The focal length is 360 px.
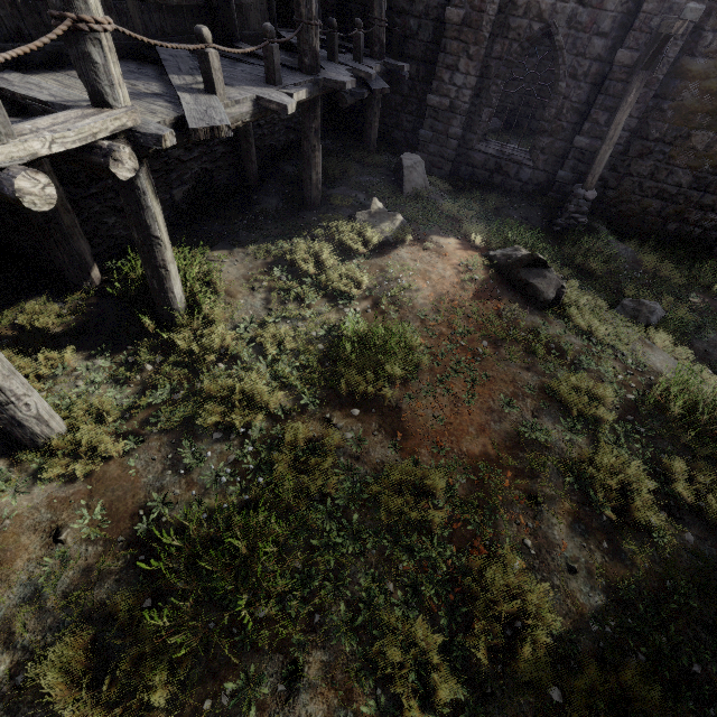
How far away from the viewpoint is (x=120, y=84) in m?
3.80

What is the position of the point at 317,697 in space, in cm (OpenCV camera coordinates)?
(-37, 303, 320)

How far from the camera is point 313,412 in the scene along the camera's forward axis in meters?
5.16

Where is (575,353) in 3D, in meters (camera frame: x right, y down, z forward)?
(3.74, -0.09, 6.18)

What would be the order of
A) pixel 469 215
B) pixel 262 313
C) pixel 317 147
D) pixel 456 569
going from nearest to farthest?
pixel 456 569 < pixel 262 313 < pixel 317 147 < pixel 469 215

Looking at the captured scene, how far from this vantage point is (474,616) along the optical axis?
369 cm

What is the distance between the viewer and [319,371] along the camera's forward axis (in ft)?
18.6

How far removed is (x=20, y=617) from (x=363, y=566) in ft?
10.5

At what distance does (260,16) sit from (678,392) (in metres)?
11.6

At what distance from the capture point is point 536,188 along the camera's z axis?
12156 mm

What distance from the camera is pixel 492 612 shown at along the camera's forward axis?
3674mm

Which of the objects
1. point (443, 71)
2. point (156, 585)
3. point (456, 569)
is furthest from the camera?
point (443, 71)

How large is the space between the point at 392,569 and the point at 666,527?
3386 mm

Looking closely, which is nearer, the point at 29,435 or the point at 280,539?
the point at 280,539

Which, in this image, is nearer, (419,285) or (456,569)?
(456,569)

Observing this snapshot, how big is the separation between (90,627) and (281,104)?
6846 mm

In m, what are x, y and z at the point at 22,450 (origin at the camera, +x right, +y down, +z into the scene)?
(-3.89, 1.07, 4.15)

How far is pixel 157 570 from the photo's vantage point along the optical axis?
374 centimetres

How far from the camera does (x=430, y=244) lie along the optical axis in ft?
26.4

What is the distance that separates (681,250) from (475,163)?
6.94m

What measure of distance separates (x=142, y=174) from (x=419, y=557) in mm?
5545

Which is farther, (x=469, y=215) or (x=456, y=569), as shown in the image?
(x=469, y=215)

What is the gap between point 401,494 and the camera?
14.7 feet
